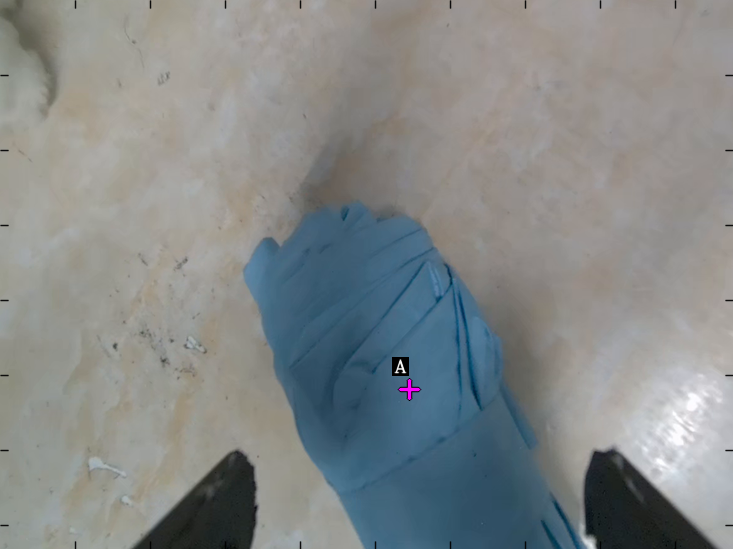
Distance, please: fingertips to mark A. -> 22mm.
